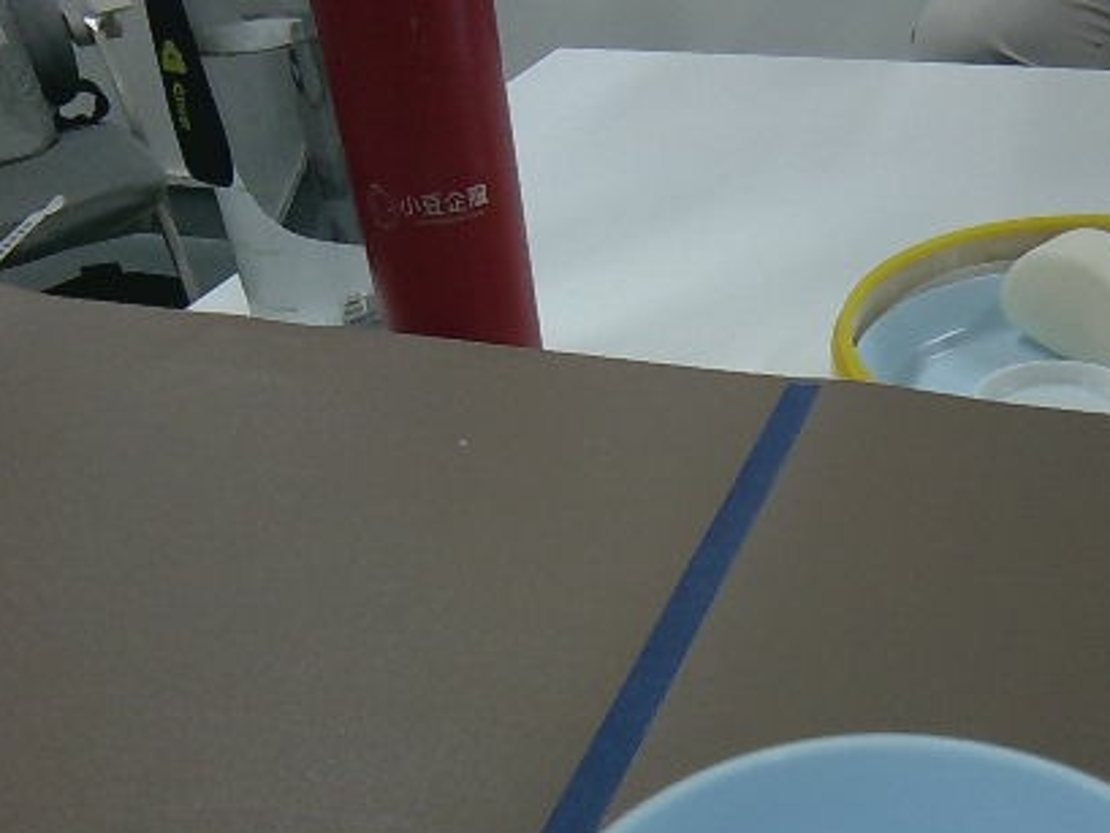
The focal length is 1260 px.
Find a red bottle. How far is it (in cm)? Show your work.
Position in the image: (403, 4)
Edge pixels: (344, 151), (508, 128)
Span in the image = √((508 - 344)² + (151 - 128)²) = 166 px
True span ≈ 5.9 cm
Depth = focal length · true span / span in the image = 1260 · 5.9 / 166 = 44.8 cm
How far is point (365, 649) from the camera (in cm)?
28.2
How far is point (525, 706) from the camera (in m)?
0.266
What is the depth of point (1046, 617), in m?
0.281
